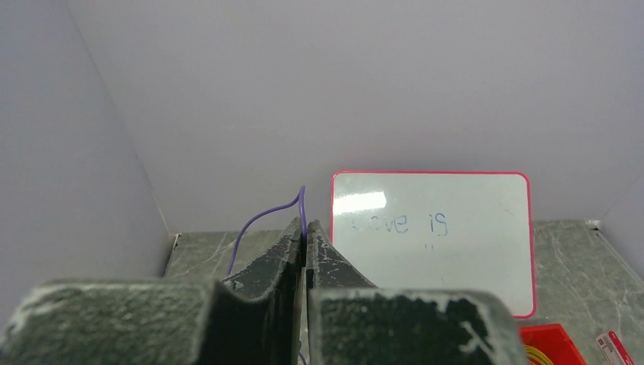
Operator: please estimate depth for the spot at pixel [183, 261]
I need it in centimeters.
Robot: 79.1 cm
Operator: I need to know: is the spot at pixel [356, 261] over 120 cm from the camera? (yes/no)
Robot: no
Operator: what depth is the spot at pixel [419, 159] at
I need it in centimeters.
Robot: 74.1 cm
Operator: Report the depth value at the spot at pixel [128, 127]. I need it in centimeters.
Robot: 65.3 cm
Operator: Find out if the spot at pixel [476, 264] is farther than 50 cm from the camera
(yes/no)
Robot: yes
Operator: Give the 3D distance separating the spot at pixel [352, 182] and the spot at pixel [476, 264]. I need it in centimeters.
Robot: 30.7 cm
Operator: How far is the spot at pixel [451, 252] to the spot at pixel [128, 127] in centimeters?
Robot: 70.7 cm
Operator: What's the spatial distance between the spot at pixel [183, 261] and the spot at pixel [356, 261] in centimeters?
Robot: 42.0 cm
